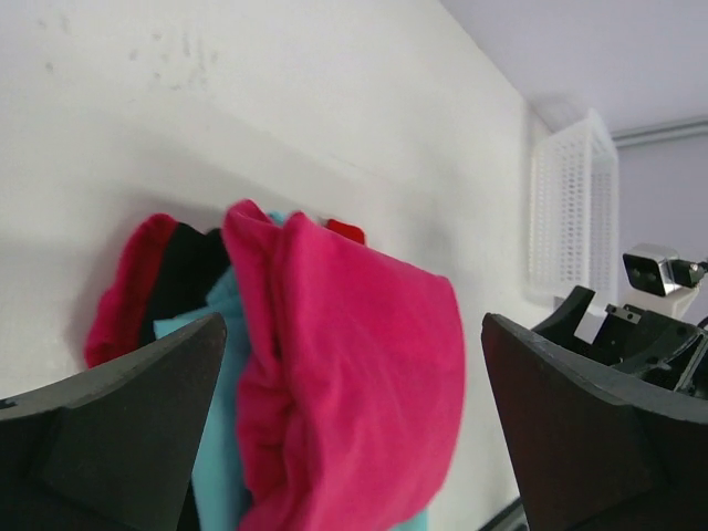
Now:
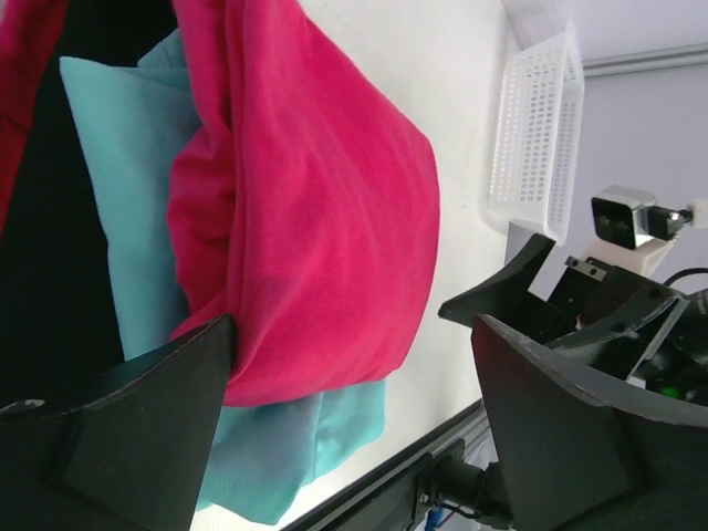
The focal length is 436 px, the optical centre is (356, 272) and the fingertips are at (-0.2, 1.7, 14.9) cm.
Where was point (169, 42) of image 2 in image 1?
[227, 278]
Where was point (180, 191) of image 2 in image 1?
[246, 412]
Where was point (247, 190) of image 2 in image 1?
[300, 416]
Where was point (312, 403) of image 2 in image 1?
out of view
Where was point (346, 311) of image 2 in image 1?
[382, 480]
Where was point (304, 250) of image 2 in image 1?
[347, 449]
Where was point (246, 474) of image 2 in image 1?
out of view
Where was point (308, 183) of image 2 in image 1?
[345, 390]
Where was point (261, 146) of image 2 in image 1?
[307, 379]
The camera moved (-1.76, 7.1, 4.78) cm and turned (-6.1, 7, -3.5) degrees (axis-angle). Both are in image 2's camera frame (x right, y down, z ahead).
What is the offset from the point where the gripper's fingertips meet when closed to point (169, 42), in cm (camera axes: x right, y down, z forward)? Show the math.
Same point in image 1: (227, 278)
Lens distortion: small
Without the rotation = (227, 278) rotated by (6.1, -7, 3.5) degrees = (167, 221)
Disparity in y = 221 - 42 = 179 px
Pixels from centre = 221 - 272 = -51 px
Depth = (focal length * move down - pixels from centre * move ahead) / disparity = (436 * 7.1 - (-51) * 4.78) / 179 = (3095.6 - (-243.78)) / 179 = 3339.38 / 179 = 18.7 cm
Right of the camera ~ -8.1 cm
Down from the camera ~ -10.0 cm
Offset = (right, down, depth) - fingertips = (-8.1, -10.0, 18.7) - (-0.2, 1.7, 14.9) = (-7.9, -11.7, 3.8) cm
Between the fingers? no
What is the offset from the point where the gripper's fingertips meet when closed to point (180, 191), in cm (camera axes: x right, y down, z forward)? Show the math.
Same point in image 1: (246, 412)
Lens distortion: small
Without the rotation = (246, 412) rotated by (6.1, -7, 3.5) degrees = (184, 358)
Disparity in y = 358 - 191 = 167 px
Pixels from centre = 358 - 272 = 86 px
Depth = (focal length * move down - pixels from centre * move ahead) / disparity = (436 * 7.1 - 86 * 4.78) / 167 = (3095.6 - 411.08) / 167 = 2684.52 / 167 = 16.1 cm
Right of the camera = (x - centre x) * depth / focal length = (180 - 356) * 16.1 / 436 = -6.5 cm
Down from the camera = (y - centre y) * depth / focal length = (191 - 272) * 16.1 / 436 = -3.0 cm
Offset = (right, down, depth) - fingertips = (-6.5, -3.0, 16.1) - (-0.2, 1.7, 14.9) = (-6.3, -4.7, 1.2) cm
Between the fingers? no
